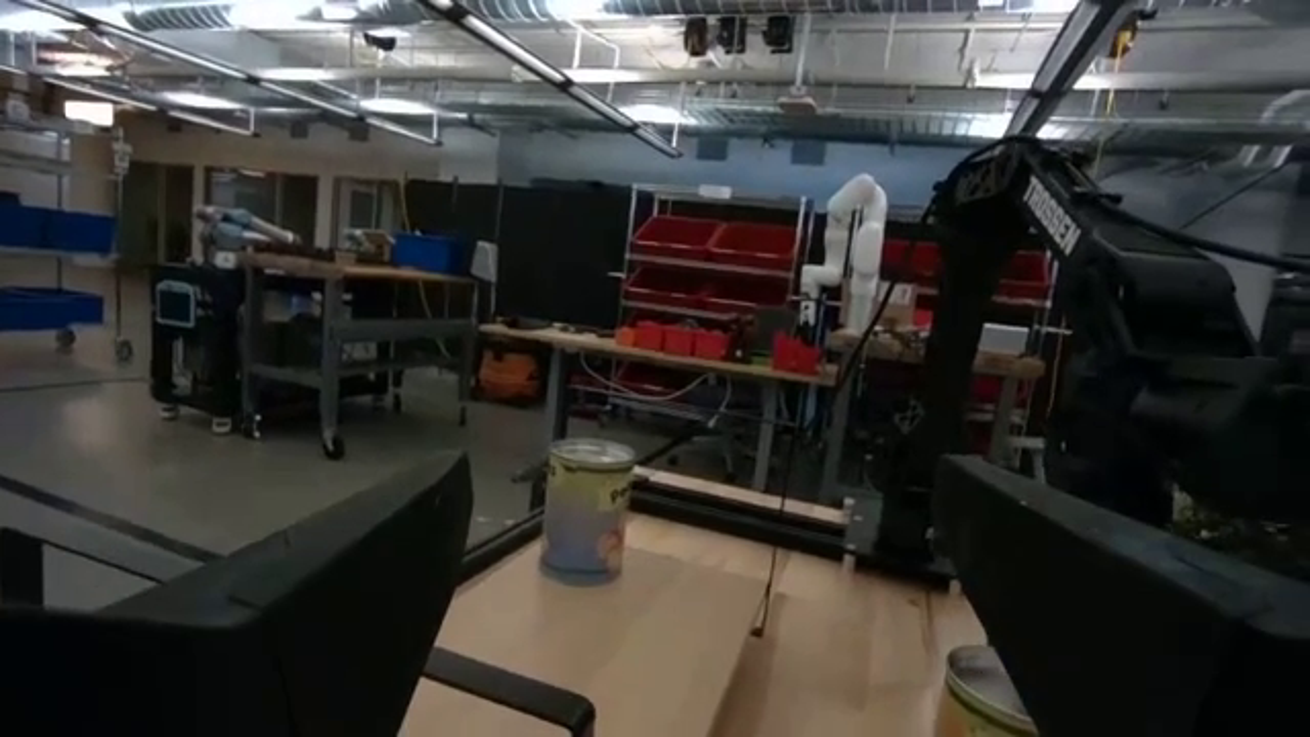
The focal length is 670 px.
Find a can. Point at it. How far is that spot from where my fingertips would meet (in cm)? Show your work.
Where the fingertips would meet: at (720, 490), depth ~ 11.0 cm
Can: at (588, 469), depth ~ 49.3 cm
Ahead = object depth - fingertip depth = 49.3 - 11.0 = 38.3 cm
Right of the fingertips ~ -6.3 cm
Down from the fingertips ~ 5.2 cm
Total distance = sqrt(ahead**2 + right**2 + down**2) = sqrt(38.3**2 + (-6.3)**2 + 5.2**2) = 39.2 cm
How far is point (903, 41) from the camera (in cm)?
419.1
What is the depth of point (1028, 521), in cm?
8.7
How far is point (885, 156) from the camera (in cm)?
495.3
